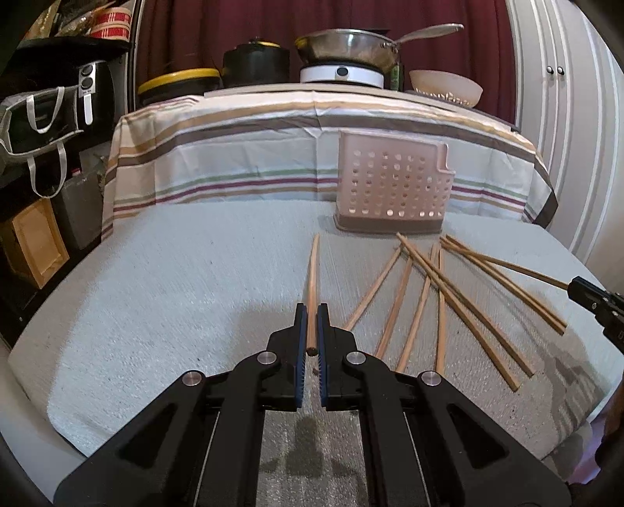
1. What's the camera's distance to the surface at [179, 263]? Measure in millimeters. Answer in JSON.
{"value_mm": 276}
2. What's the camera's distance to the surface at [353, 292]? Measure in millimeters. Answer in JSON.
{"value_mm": 244}
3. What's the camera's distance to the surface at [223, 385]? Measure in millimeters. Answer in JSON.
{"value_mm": 63}
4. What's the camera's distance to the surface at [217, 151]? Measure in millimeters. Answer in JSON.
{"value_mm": 504}
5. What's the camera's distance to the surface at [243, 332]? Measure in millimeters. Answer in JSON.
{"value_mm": 194}
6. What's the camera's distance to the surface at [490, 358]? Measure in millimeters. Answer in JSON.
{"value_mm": 160}
